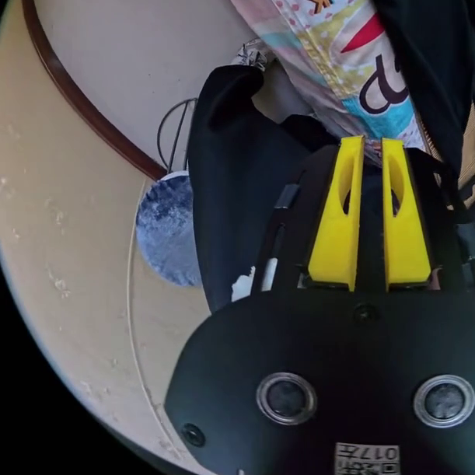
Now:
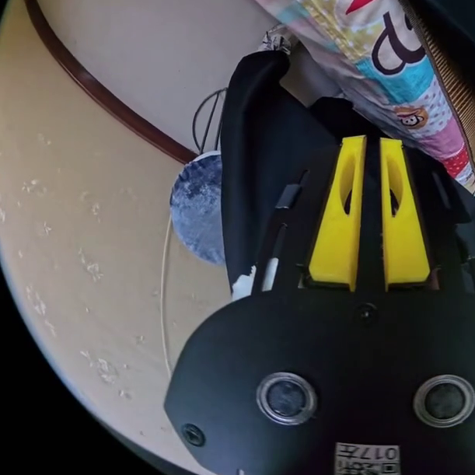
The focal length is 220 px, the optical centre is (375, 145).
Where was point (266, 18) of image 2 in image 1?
[245, 30]
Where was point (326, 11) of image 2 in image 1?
[321, 47]
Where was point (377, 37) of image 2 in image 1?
[367, 78]
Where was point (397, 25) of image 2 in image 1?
[387, 67]
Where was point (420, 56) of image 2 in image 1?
[403, 97]
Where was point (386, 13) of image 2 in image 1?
[379, 56]
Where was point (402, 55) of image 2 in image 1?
[388, 96]
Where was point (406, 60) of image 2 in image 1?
[391, 100]
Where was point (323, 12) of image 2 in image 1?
[318, 48]
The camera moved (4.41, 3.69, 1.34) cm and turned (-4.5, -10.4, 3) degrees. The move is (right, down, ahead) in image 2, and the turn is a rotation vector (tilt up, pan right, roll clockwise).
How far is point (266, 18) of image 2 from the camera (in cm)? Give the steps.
Match in image 1: (245, 30)
Lens distortion: too large to triangulate
Depth by eye ≈ 85.2 cm
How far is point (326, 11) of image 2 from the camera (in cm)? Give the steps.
Match in image 1: (321, 47)
Lens distortion: too large to triangulate
Depth by eye ≈ 31.8 cm
